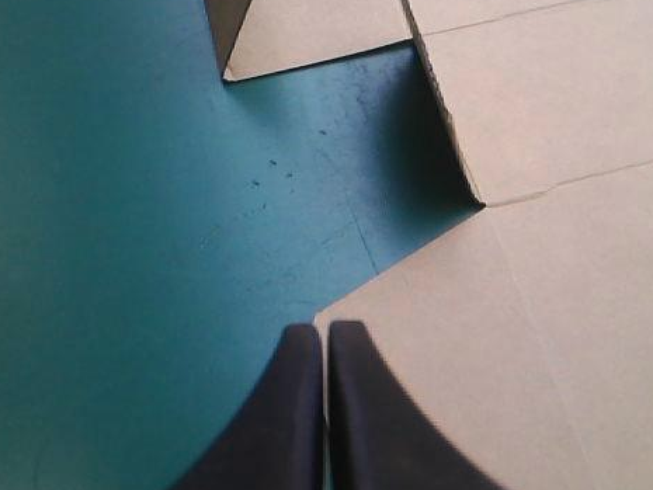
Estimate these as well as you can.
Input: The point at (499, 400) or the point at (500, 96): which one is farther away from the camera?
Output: The more distant is the point at (500, 96).
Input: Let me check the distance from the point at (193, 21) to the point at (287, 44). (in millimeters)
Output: I get 53 millimetres.
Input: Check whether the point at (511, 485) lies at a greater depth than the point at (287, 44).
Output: No.
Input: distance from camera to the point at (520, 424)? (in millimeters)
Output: It's roughly 298 millimetres from the lens.
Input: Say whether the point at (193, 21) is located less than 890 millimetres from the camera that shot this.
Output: Yes.
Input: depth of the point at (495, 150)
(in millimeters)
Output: It's roughly 340 millimetres from the lens.
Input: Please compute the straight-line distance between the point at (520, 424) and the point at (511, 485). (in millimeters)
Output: 24 millimetres or so.
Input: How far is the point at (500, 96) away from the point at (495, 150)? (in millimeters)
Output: I'd say 32 millimetres.
